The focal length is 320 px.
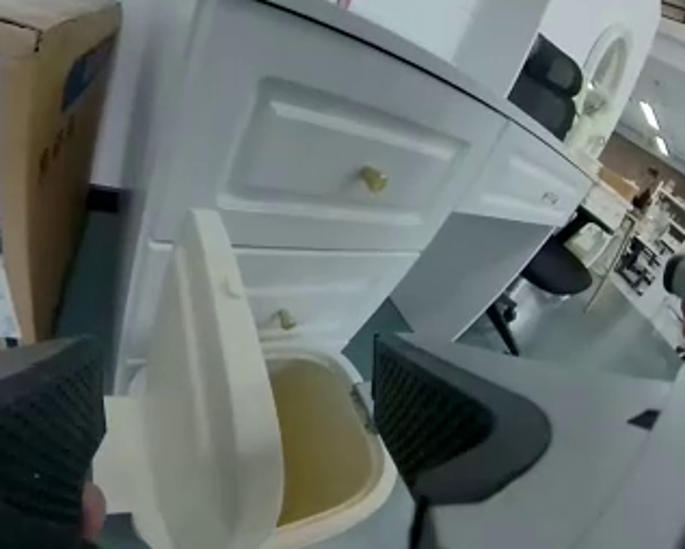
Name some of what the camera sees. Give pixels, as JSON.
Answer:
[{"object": "bin", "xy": [361, 498]}]

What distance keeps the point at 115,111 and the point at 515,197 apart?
3.223 feet

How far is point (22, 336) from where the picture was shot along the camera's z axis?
13.85 inches

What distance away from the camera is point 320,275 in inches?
16.95

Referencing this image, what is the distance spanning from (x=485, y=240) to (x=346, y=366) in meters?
0.790

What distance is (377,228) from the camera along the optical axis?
41.0 cm

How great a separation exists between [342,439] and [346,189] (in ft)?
1.073

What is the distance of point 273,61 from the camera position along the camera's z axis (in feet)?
0.642

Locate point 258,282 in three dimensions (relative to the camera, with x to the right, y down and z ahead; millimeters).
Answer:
(-96, 11, 380)

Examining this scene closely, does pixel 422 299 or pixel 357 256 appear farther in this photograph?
pixel 422 299

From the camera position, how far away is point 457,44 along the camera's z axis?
1013 millimetres

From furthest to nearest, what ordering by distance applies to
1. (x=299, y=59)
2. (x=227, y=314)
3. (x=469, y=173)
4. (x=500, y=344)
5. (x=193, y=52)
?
(x=500, y=344) → (x=469, y=173) → (x=299, y=59) → (x=193, y=52) → (x=227, y=314)

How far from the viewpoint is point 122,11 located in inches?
18.87

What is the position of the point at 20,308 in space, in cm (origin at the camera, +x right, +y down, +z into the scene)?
(-41.4, 7.8, 31.3)

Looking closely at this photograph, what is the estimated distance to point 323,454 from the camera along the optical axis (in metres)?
0.478

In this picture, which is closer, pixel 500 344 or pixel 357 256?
pixel 357 256

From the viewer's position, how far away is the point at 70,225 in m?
0.525

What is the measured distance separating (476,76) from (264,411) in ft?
4.112
